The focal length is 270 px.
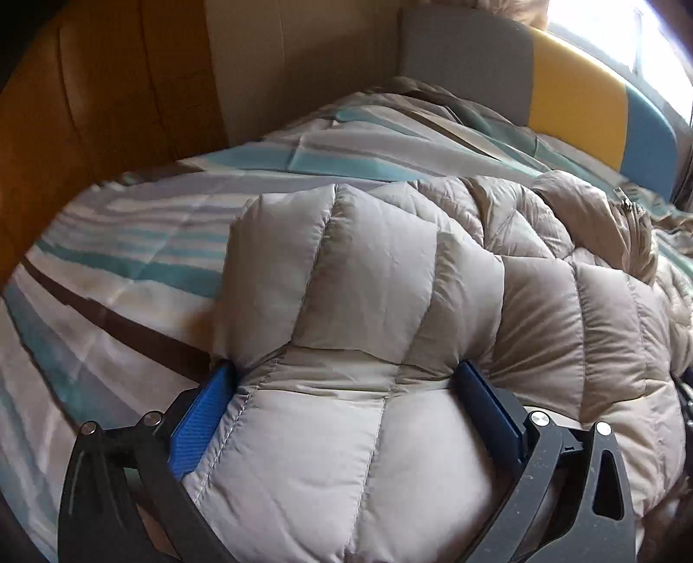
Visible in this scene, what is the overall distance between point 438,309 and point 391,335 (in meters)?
0.02

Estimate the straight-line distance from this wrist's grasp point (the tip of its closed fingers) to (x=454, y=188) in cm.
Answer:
12.8

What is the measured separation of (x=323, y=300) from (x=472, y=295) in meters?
0.06

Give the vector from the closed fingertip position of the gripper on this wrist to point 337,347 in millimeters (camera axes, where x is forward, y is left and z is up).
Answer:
(-34, 4, 14)

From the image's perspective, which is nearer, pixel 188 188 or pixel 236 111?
pixel 188 188

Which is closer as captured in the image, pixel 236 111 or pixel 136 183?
pixel 136 183

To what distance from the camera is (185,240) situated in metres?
0.18

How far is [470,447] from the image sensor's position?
0.07 meters

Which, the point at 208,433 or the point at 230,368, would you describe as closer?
the point at 208,433

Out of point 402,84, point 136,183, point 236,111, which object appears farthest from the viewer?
point 236,111

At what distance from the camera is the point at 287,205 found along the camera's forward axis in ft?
0.34

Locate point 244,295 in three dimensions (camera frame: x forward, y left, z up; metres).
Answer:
(0.102, 0.041, -0.002)

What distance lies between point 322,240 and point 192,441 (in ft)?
0.28

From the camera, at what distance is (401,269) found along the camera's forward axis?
0.10 metres

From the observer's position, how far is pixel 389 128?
0.39 metres

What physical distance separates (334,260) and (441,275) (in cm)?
4.3

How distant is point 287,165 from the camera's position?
1.018 feet

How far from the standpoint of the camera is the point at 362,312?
9.7cm

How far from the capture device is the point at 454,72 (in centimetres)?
49.3

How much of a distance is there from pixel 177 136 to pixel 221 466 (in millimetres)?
1339

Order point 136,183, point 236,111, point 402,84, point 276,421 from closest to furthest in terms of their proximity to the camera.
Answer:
point 276,421 → point 136,183 → point 402,84 → point 236,111

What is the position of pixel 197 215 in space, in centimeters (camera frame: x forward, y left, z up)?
(20.4, 13.3, 6.6)

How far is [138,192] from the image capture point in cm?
26.4

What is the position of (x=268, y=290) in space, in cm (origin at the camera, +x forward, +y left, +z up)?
(10.0, 3.1, 0.0)

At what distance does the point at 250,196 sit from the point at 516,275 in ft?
0.69

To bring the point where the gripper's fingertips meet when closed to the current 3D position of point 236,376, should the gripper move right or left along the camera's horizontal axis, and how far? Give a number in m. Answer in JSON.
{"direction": "left", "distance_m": 0.047}

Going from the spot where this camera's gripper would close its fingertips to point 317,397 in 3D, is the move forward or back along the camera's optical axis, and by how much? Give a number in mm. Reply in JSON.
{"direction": "back", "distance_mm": 40}
